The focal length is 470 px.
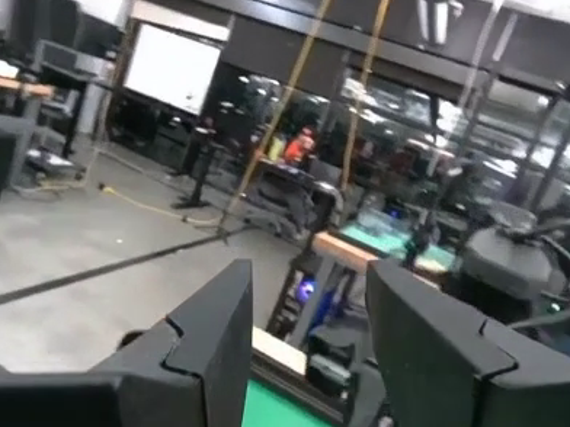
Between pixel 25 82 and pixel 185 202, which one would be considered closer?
pixel 25 82

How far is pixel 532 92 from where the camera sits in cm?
465.0

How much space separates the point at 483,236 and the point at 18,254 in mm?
2777

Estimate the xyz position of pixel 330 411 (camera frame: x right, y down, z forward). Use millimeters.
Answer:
(74, 324, 782)

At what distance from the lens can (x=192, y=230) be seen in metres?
4.128

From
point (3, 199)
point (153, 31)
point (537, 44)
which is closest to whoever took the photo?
point (3, 199)

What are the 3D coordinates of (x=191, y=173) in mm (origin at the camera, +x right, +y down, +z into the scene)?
(-1094, -467, 5443)

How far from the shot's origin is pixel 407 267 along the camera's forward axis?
206.2 cm

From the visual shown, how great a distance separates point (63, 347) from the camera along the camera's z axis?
6.547 feet

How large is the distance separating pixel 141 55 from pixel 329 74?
221.8 cm

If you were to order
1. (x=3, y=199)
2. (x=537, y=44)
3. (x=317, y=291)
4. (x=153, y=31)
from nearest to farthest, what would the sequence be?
(x=317, y=291) < (x=3, y=199) < (x=537, y=44) < (x=153, y=31)

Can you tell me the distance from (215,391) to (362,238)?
2.222 m

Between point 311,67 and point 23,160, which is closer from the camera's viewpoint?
point 23,160

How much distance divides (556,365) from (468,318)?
1.5 cm

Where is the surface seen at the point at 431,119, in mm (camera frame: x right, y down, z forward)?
(1476, -951, 4794)

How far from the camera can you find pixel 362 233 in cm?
234.1

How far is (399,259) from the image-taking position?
209.0 cm

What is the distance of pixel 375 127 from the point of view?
4.883 m

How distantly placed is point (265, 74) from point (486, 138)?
2.368 metres

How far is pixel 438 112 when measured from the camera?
4777 mm

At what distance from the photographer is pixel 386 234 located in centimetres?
248.9

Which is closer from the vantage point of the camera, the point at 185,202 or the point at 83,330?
the point at 83,330

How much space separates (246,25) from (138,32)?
133.0cm
